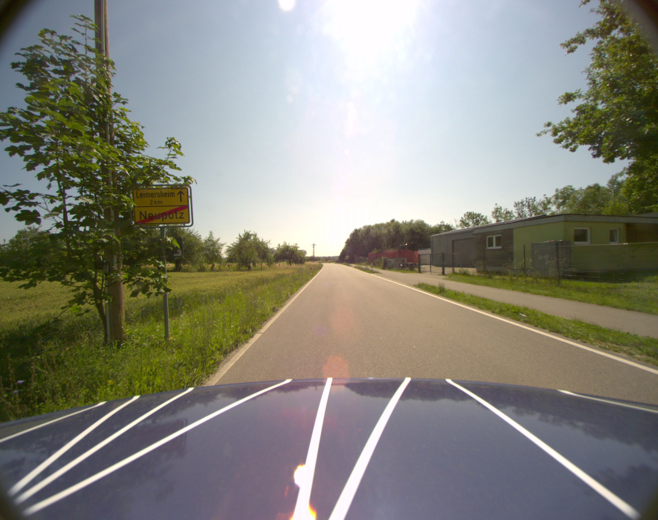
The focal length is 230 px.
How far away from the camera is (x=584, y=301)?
768 centimetres

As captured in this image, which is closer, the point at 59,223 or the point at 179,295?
the point at 59,223

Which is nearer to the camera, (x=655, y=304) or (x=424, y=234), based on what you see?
(x=655, y=304)

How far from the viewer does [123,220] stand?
10.9 feet

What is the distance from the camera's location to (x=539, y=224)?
1555 cm

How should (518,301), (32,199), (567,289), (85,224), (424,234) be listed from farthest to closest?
(424,234) → (567,289) → (518,301) → (85,224) → (32,199)

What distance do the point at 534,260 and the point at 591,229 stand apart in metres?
4.19

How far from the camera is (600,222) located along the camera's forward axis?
14829 millimetres

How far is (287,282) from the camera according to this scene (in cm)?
1591

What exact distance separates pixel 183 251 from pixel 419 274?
33.0 metres

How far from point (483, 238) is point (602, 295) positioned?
1265 cm

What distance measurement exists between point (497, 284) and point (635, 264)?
1222 centimetres

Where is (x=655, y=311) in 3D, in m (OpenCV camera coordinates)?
(8.95, 1.34, 6.36)

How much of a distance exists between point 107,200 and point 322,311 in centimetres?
579

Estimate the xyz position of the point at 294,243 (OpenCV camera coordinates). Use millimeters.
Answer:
(-7077, -3834, 46227)

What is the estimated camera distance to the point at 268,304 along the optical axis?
8.03 metres

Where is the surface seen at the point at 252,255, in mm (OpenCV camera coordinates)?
(-12157, -1125, 35946)

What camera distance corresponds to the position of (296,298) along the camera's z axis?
10.4 m

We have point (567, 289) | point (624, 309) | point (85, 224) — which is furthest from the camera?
point (567, 289)

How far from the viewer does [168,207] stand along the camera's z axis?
368 centimetres

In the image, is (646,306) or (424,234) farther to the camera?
(424,234)

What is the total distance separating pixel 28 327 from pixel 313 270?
23.2 m

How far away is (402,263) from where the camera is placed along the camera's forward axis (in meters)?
29.7
